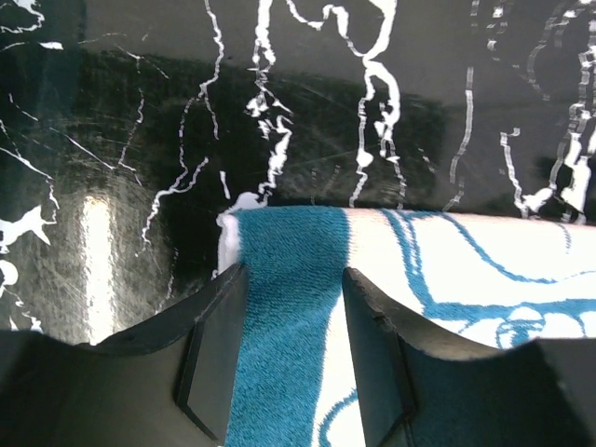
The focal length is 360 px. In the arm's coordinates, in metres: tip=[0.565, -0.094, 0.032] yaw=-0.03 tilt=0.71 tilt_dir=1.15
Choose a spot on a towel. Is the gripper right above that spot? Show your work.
Towel: pixel (504, 283)
Where the gripper would land: (290, 268)
Gap right in the picture: about 0.117 m
Gap up in the picture: about -0.018 m
Picture right, in the arm's axes = (cos(yaw), sin(yaw)) = (cos(-0.03), sin(-0.03)) = (1.000, -0.030)
Picture up, in the arm's axes = (-sin(yaw), cos(yaw)) = (0.030, 1.000)
Move = gap right * picture right + gap up * picture up = 0.117 * (1.000, -0.030) + (-0.018) * (0.030, 1.000) = (0.116, -0.022) m
Target = tip + move = (0.565, -0.094) + (0.116, -0.022) = (0.681, -0.116) m
Distance to move = sqrt(0.116^2 + (-0.022)^2) = 0.118 m
Lined up (within 0.02 m)? 0.118 >= 0.02, so no
